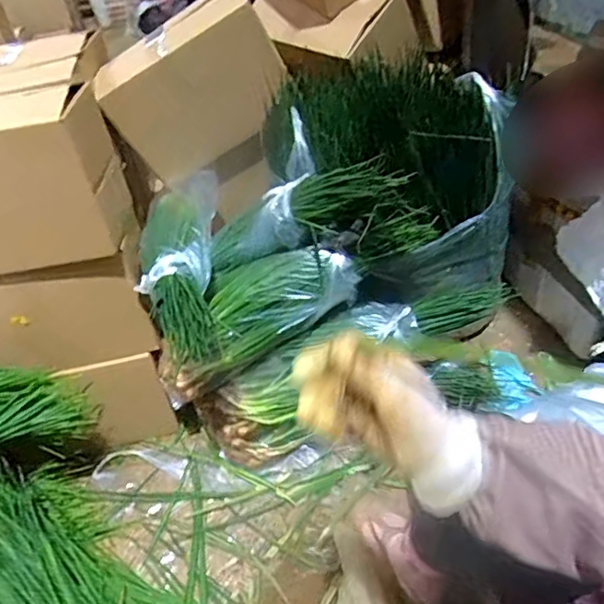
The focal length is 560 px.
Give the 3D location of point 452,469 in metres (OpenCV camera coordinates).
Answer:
(0.105, 0.117, 0.393)

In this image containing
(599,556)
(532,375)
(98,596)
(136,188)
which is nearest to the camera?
(599,556)

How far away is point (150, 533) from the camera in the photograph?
100.8cm

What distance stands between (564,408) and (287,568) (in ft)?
1.670

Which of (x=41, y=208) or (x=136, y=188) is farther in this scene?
(x=136, y=188)

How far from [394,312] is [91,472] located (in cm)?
69.0

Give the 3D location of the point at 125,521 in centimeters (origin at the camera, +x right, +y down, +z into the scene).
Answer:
(-32.4, 40.4, 103.3)

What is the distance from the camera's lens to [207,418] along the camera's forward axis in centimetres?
105.5

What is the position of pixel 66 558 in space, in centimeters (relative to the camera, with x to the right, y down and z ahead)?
(-36.6, 39.9, 87.5)

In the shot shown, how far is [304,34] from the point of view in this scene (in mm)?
1178

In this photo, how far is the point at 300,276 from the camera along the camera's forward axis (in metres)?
0.945

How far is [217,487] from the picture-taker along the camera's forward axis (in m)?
1.053

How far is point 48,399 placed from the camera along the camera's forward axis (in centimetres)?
94.5

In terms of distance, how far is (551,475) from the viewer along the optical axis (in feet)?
1.225

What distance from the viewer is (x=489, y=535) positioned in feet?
1.288

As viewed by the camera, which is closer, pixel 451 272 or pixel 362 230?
pixel 362 230

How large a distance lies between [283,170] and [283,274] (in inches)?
8.47

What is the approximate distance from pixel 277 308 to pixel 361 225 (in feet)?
0.665

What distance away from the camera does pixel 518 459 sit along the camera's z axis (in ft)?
1.238

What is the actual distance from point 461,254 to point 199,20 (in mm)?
720

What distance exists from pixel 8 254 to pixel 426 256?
0.705m

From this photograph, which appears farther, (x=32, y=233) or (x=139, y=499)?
(x=139, y=499)

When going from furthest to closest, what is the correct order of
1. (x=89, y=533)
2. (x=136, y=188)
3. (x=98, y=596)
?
(x=136, y=188)
(x=89, y=533)
(x=98, y=596)
